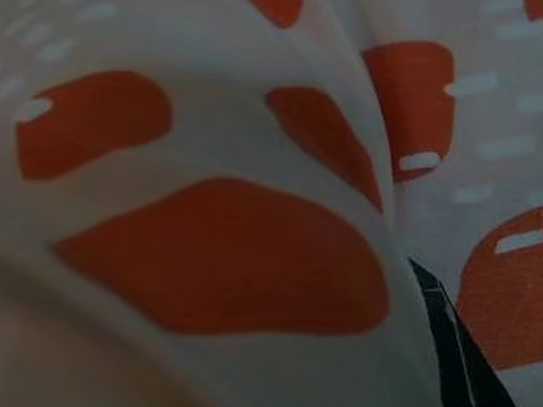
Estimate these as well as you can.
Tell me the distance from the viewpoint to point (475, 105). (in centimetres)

10.6

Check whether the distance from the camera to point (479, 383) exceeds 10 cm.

No.

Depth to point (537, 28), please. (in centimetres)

10.8

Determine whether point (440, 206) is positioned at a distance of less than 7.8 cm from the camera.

No.

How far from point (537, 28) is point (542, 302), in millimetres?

48

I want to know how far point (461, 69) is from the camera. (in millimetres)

109

